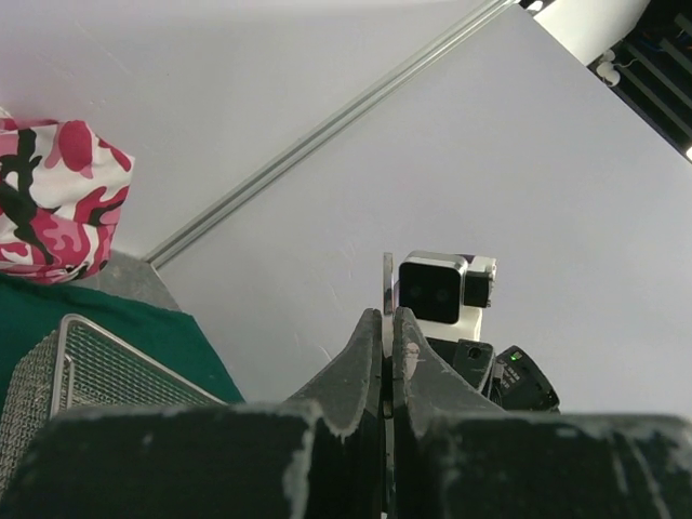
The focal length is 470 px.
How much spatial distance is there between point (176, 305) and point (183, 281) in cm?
7.1

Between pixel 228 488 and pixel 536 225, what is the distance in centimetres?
89.4

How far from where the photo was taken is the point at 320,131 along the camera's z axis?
946 mm

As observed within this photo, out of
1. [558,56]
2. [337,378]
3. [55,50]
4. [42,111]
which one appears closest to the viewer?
[337,378]

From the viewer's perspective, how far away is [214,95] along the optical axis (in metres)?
0.728

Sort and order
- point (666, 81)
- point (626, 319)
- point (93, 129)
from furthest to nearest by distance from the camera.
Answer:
point (666, 81), point (626, 319), point (93, 129)

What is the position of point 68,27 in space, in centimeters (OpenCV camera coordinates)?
(-29.5, -24.8, 53.1)

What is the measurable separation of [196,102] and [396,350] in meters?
0.702

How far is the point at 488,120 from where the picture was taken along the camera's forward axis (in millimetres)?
908

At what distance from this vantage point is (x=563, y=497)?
2.8cm

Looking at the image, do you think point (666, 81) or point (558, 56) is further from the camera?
point (666, 81)

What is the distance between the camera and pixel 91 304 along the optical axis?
62.9 centimetres

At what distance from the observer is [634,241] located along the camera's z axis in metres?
0.806

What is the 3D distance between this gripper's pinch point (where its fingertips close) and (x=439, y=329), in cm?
17.1

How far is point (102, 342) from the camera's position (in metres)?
0.495

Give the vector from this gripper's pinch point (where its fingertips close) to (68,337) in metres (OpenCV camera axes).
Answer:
(-0.281, 0.057, 0.331)

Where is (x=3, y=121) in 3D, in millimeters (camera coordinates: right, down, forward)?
(-354, -144, 524)

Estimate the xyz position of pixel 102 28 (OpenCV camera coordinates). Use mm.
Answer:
(-271, -258, 551)

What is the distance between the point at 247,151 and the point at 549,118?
589 mm

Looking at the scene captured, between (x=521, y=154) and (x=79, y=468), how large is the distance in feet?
3.104

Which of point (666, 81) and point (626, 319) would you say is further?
point (666, 81)

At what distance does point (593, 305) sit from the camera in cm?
79.3

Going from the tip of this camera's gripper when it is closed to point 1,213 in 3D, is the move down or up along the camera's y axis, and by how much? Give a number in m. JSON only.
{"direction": "up", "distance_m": 0.067}

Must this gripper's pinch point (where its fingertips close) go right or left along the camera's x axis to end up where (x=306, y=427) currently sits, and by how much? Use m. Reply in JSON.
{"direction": "left", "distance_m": 0.017}

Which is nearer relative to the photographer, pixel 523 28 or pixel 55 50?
pixel 55 50

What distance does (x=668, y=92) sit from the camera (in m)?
2.070

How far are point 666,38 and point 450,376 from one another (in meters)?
2.669
